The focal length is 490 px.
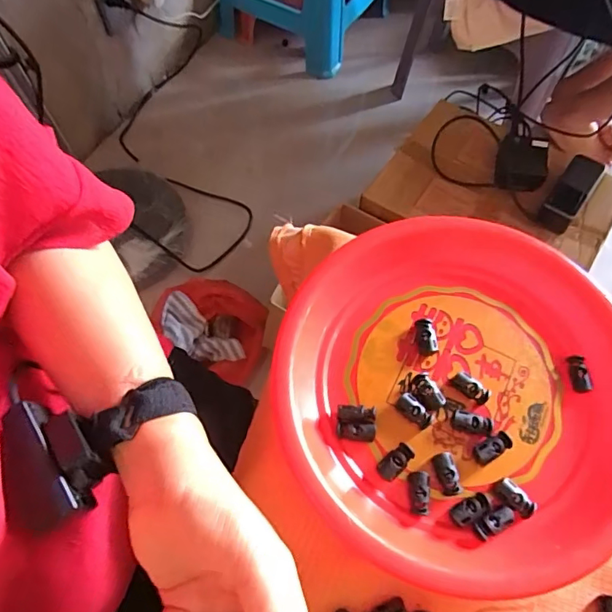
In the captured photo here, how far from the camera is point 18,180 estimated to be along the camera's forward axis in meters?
0.255

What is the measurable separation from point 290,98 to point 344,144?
0.181 metres

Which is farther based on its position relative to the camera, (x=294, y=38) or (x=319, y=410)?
(x=294, y=38)

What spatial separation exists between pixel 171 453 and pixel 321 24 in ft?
3.869

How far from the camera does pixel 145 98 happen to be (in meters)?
1.199

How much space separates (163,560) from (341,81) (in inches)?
47.04

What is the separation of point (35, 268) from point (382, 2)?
4.248 feet

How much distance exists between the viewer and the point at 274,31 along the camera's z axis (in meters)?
1.219

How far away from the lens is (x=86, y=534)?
0.325m

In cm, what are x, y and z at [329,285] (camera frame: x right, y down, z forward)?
(1.8, -1.6, 37.0)

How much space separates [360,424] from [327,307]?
89 millimetres

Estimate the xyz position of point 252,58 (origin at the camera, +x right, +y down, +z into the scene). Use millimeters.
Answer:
(-137, -640, 1262)

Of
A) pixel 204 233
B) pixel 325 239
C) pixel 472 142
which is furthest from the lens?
pixel 204 233

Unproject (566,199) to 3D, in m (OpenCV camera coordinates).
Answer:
(0.428, -0.176, 0.805)

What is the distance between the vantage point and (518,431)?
1.133 ft

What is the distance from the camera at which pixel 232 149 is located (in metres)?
1.218

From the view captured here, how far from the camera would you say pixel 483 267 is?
0.395 m

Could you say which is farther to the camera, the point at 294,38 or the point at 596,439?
the point at 294,38

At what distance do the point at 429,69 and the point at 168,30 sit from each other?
2.121 ft

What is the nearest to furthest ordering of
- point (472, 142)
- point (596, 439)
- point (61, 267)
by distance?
1. point (61, 267)
2. point (596, 439)
3. point (472, 142)

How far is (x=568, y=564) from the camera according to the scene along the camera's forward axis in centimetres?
29.5

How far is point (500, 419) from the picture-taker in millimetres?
349

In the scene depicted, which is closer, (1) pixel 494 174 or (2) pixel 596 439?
(2) pixel 596 439
